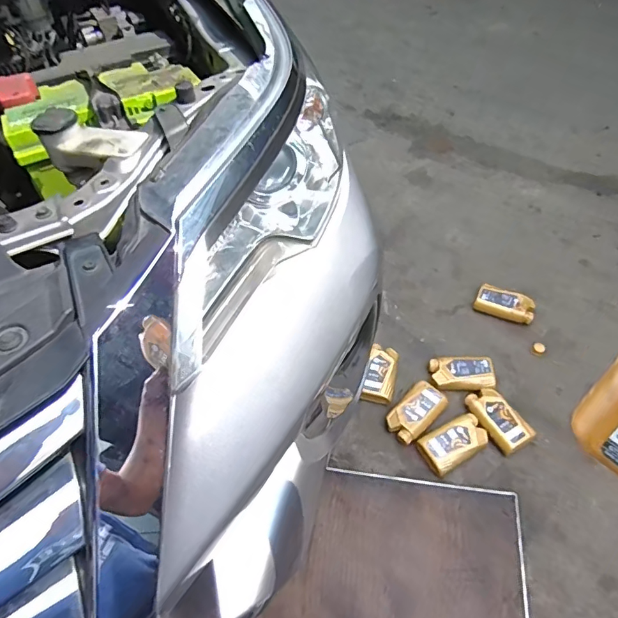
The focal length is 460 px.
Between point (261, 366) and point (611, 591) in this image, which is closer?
point (261, 366)

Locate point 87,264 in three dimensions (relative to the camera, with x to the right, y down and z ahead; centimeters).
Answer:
(-19.8, -4.0, 41.4)

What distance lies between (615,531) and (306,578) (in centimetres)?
87.5

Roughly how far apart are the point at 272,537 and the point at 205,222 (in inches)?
16.20

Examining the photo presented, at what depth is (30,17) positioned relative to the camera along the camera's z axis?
2.698 ft

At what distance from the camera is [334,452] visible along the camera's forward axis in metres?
1.543

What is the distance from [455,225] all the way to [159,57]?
5.598 ft

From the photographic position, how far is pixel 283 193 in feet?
1.989

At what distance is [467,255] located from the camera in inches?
80.03

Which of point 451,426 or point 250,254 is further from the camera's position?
point 451,426

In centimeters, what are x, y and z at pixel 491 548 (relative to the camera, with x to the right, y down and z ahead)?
(51.3, 67.0, 130.1)

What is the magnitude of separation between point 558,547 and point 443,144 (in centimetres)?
197.2

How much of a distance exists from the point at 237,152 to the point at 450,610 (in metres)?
1.310

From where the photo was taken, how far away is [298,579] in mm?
1299

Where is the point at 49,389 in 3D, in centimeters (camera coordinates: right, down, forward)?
(-19.3, 6.0, 34.5)

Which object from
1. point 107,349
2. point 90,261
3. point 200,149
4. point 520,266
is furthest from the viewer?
point 520,266

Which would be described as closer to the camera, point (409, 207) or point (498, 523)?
point (498, 523)

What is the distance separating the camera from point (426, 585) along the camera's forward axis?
1.277 m

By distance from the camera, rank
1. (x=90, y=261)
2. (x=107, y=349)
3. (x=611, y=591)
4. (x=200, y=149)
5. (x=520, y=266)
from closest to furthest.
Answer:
(x=107, y=349)
(x=90, y=261)
(x=200, y=149)
(x=611, y=591)
(x=520, y=266)

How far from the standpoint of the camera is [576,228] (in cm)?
209.8

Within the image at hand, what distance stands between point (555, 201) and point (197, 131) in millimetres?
2185

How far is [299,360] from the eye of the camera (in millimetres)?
533

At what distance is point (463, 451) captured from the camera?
144.5 cm
